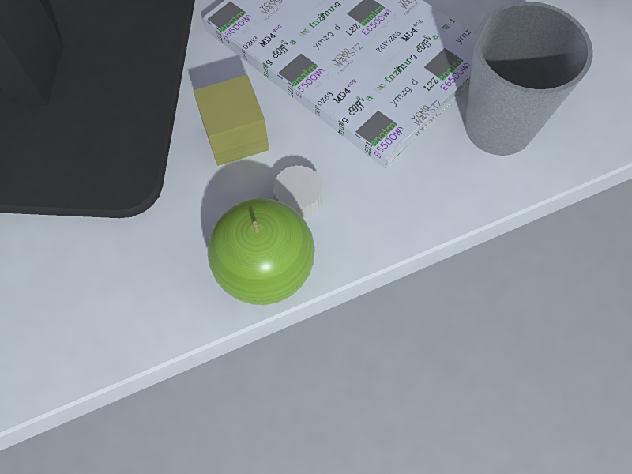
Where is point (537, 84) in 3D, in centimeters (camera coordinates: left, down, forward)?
(-15.1, -10.4, 44.5)

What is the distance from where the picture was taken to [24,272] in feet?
1.395

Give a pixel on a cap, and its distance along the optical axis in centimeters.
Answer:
(299,189), 43.0 centimeters

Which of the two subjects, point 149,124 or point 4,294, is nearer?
point 4,294

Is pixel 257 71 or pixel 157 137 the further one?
pixel 257 71

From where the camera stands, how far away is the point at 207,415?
40.76 inches

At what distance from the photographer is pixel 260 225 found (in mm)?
371

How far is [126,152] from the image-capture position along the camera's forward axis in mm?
450

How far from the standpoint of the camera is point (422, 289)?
44.01 inches

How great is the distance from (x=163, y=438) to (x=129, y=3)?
28.47 inches

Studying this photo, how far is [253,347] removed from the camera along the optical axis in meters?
1.080

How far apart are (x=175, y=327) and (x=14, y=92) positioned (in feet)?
0.672

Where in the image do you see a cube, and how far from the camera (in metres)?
[232,119], 0.426 metres

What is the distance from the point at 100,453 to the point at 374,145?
2.592ft

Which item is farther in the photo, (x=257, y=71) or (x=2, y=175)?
(x=257, y=71)

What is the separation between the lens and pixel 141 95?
0.470 meters

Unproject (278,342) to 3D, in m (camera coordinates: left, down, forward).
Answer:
(0.062, 0.175, 1.083)

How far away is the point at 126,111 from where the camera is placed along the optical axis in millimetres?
464

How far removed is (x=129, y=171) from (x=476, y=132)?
238 millimetres
